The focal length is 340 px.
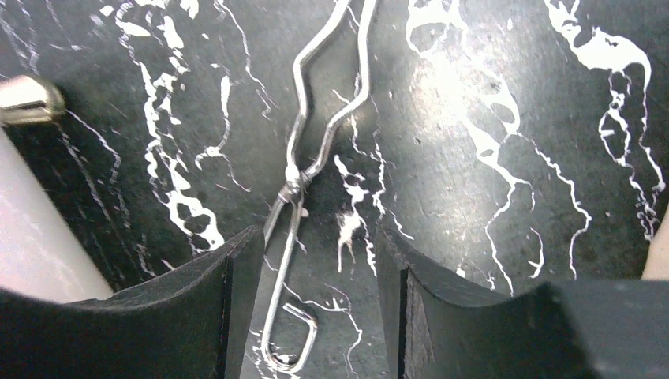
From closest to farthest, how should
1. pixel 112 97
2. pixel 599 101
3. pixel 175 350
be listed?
pixel 175 350 < pixel 599 101 < pixel 112 97

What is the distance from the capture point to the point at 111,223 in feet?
0.66

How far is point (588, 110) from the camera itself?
154mm

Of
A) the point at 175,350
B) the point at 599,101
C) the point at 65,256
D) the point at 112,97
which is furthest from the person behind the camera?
the point at 112,97

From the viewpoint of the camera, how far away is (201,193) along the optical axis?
18.9cm

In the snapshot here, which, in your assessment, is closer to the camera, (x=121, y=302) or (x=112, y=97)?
(x=121, y=302)

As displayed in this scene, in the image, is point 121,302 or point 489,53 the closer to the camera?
point 121,302

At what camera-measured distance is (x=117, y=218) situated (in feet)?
0.66

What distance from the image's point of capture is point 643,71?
0.15m

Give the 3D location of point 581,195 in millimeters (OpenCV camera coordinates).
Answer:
(119, 1, 164)

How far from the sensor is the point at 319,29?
160 millimetres

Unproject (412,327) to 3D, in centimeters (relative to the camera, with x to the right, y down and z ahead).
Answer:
(1.8, 3.1, 7.8)

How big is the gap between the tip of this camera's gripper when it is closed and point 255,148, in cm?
6.1

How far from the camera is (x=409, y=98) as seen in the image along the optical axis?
0.16m

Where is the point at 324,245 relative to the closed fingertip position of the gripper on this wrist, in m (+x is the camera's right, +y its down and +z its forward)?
(0.002, 0.011, 0.039)

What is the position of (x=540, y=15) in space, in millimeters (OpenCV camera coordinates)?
(89, -77, 147)

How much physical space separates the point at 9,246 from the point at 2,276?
0.46 inches

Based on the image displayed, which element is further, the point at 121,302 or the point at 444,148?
the point at 444,148

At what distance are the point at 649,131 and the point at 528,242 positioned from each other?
7.1 cm

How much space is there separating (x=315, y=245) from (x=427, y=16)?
12.6 cm

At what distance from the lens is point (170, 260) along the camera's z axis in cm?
20.3

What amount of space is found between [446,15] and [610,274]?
0.15 metres

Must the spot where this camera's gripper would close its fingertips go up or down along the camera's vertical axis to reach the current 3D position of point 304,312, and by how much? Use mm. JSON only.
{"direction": "down", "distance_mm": 52}

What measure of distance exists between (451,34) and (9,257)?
188 millimetres

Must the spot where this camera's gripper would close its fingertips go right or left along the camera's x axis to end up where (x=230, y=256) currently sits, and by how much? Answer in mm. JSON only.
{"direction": "left", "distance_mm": 24}

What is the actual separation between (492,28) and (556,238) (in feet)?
0.35

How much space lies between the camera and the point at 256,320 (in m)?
0.21
